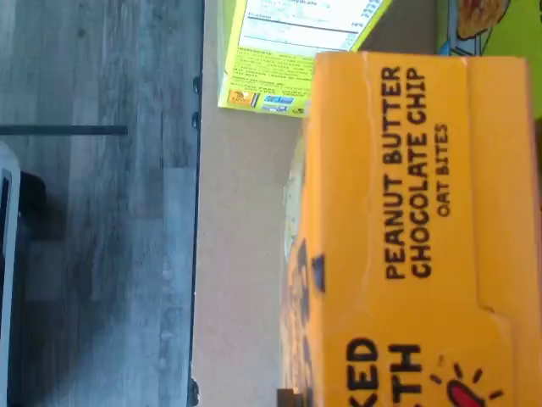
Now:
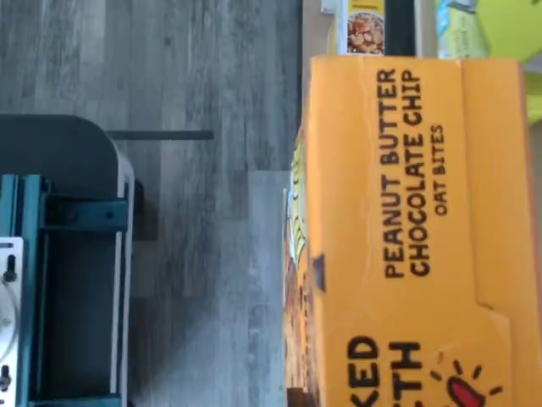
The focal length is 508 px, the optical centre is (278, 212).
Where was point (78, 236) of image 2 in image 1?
out of view
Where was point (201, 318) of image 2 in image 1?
[110, 322]
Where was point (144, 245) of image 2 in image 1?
[51, 246]
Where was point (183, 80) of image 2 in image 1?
[96, 73]
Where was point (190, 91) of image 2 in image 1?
[104, 85]
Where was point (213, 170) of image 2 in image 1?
[127, 167]
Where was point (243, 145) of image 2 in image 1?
[159, 141]
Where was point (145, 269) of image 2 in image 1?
[50, 271]
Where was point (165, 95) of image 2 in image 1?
[77, 88]
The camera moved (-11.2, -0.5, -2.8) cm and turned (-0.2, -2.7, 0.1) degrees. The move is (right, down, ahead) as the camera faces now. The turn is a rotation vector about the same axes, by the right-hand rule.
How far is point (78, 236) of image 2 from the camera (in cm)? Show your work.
Match in image 1: out of view, so can't triangulate
Depth ~ 64.8 cm
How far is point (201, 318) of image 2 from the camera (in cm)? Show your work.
Match in image 1: (110, 322)
Lens distortion: small
With the camera's turn undone = (110, 322) rotated by (0.2, 2.7, -0.1) degrees = (136, 319)
Shift in x = 136 - 201 = -65 px
Pixels from centre = 136 - 278 = -142 px
Depth = (focal length * move right - pixels from centre * move ahead) / shift = (508 * (-11.2) - (-142) * (-2.8)) / (-65) = (-5689.6 - 397.6) / (-65) = -6087.2 / (-65) = 93.6 cm
